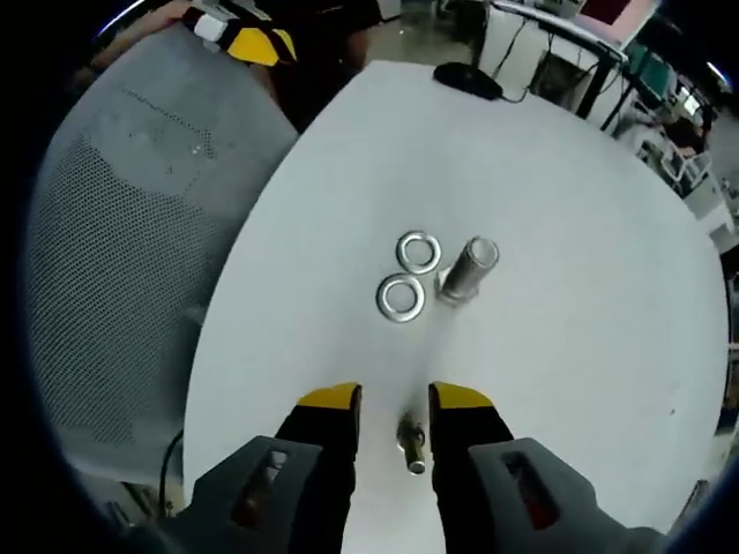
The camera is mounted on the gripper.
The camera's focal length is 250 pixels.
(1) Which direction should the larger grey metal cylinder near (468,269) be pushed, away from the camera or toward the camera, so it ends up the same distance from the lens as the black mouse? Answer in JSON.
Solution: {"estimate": "away from the camera"}
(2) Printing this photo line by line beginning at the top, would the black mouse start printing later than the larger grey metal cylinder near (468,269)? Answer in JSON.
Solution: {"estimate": "no"}
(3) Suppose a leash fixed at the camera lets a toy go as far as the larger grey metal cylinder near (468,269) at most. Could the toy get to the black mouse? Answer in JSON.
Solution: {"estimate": "no"}
